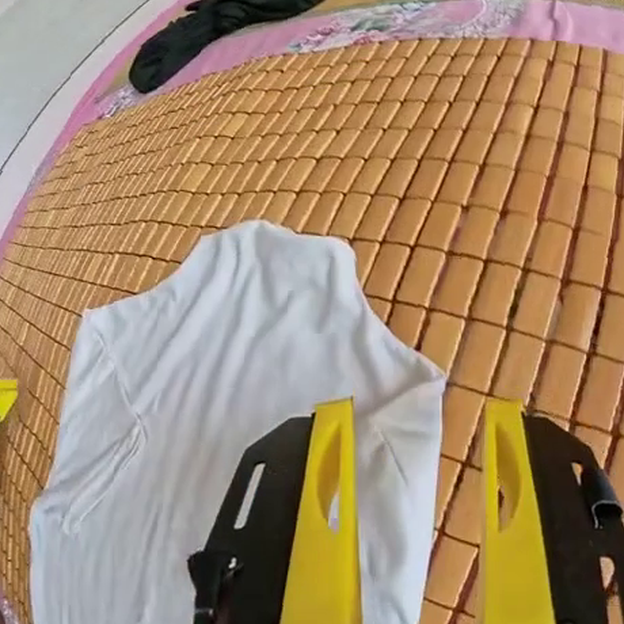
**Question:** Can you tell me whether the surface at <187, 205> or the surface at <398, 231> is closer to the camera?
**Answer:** The nearer to the camera, of the surface at <187, 205> and the surface at <398, 231>, is the surface at <398, 231>.

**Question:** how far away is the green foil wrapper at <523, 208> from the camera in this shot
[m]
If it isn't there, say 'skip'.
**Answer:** skip

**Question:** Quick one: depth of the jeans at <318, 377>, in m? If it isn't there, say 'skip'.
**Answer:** skip

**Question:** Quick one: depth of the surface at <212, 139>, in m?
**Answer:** The camera is separated from the surface at <212, 139> by 0.416 m.

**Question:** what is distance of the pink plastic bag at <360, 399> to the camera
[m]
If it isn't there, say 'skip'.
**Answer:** skip

